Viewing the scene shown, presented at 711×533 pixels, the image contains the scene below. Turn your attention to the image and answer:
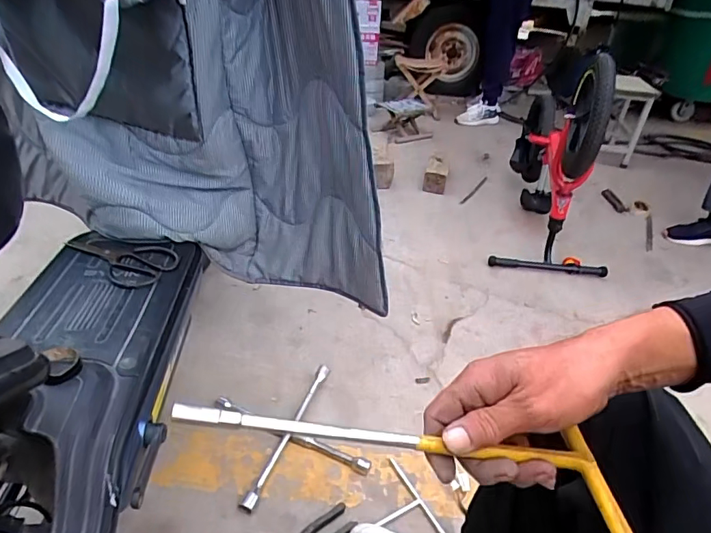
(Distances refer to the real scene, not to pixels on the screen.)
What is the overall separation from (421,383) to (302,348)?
29.7cm

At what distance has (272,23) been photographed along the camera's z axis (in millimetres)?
743

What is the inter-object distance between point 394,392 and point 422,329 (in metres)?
0.252

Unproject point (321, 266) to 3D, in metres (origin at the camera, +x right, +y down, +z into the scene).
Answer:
(-0.068, -0.001, 0.965)

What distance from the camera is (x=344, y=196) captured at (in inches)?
33.45

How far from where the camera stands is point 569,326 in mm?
1381

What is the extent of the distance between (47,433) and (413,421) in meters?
0.704

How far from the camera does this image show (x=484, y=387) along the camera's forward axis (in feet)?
1.047

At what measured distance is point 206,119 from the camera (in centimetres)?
77.5

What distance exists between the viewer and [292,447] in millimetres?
951

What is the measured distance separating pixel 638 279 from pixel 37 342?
5.478 ft

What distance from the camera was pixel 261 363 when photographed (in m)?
1.127

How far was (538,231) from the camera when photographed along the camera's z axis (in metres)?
1.699

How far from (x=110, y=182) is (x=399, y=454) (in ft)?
2.413

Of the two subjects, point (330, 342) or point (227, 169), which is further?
point (330, 342)

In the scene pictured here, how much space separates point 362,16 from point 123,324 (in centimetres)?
234.1

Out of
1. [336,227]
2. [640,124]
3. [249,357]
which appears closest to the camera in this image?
[336,227]

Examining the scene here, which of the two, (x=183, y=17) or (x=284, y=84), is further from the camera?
(x=284, y=84)

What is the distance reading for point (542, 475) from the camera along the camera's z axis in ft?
1.028

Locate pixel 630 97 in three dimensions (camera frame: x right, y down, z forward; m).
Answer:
(1.325, -0.815, 2.320)

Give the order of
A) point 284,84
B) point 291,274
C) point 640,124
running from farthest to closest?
point 640,124, point 291,274, point 284,84

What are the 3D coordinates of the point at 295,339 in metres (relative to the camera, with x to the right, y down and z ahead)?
(-0.147, 0.179, 1.183)

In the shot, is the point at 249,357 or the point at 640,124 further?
the point at 640,124
